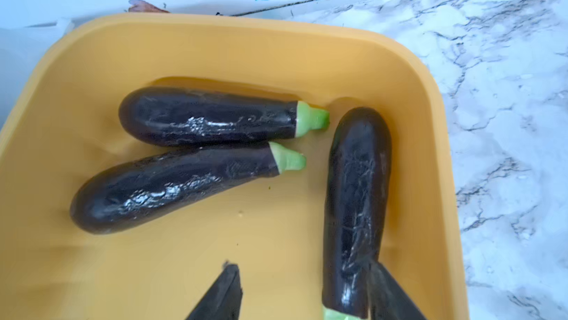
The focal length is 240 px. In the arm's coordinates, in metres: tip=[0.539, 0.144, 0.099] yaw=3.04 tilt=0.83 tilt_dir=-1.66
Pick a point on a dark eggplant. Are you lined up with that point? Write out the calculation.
Dark eggplant: at (360, 158)
Spot straight below the gripper: (300, 262)
Gap right in the image ≈ 0.040 m
Gap up in the image ≈ 0.062 m
Image right, in the arm's axes = (cos(yaw), sin(yaw)) = (cos(3.04), sin(3.04)) = (-0.995, 0.101)
Image up, in the arm's axes = (-sin(yaw), cos(yaw)) = (-0.101, -0.995)
Move = gap right · image right + gap up · image up = 0.040 · (-0.995, 0.101) + 0.062 · (-0.101, -0.995) = (-0.046, -0.058) m
Target = tip + move = (0.539, 0.144) + (-0.046, -0.058) = (0.493, 0.086) m
Length of the move = √((-0.046)² + (-0.058)²) = 0.074 m
Lined up (within 0.02 m)? 0.074 ≥ 0.02, so no
